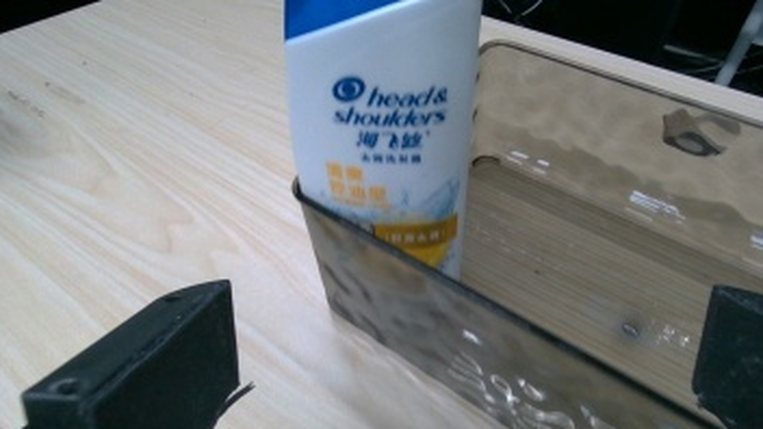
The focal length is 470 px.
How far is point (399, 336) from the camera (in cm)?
20.0
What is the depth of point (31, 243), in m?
0.261
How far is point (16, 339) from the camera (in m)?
0.222
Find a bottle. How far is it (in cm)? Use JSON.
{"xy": [380, 120], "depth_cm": 13.6}
